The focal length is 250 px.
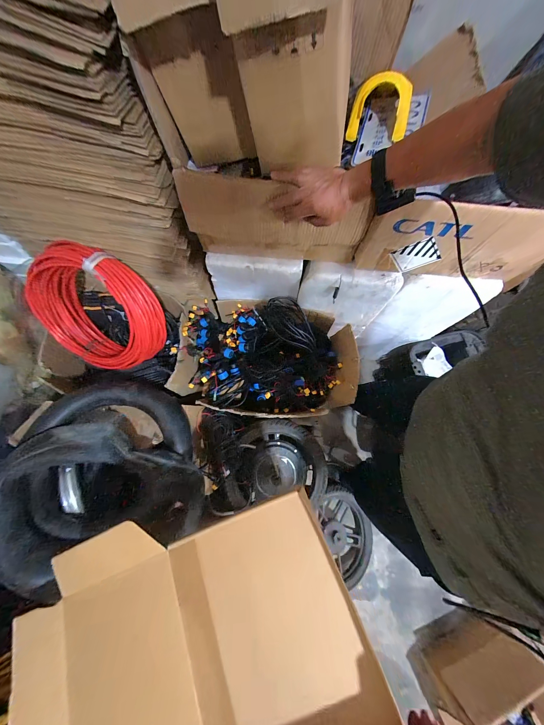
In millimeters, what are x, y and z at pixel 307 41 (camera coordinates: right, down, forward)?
(47, -420, 325)

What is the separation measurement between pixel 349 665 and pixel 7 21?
1126mm

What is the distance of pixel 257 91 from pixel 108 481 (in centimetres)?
97.5

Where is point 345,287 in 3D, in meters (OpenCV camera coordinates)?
(0.214, -0.219, 0.721)

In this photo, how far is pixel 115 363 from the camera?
806 millimetres

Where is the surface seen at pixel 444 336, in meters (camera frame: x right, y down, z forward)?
(0.717, -0.107, 1.034)

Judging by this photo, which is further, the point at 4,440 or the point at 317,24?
the point at 4,440

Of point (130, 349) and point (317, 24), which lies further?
point (130, 349)

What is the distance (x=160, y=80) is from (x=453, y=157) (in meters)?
0.488

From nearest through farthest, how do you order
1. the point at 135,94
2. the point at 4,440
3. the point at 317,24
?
the point at 317,24 → the point at 135,94 → the point at 4,440

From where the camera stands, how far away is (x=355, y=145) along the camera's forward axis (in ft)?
1.647

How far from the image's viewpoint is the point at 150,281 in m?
0.842

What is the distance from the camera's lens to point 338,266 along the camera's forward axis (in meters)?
0.712

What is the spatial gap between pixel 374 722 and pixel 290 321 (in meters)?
0.859

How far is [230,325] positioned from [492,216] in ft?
2.588

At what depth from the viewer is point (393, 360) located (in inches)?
46.44

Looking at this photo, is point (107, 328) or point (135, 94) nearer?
point (135, 94)

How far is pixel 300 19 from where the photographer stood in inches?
11.79

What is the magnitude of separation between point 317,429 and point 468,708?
0.911m

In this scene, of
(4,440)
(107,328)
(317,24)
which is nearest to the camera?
(317,24)

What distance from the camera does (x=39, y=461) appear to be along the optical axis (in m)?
0.599

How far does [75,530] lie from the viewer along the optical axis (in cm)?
62.2

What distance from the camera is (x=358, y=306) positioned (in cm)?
81.5
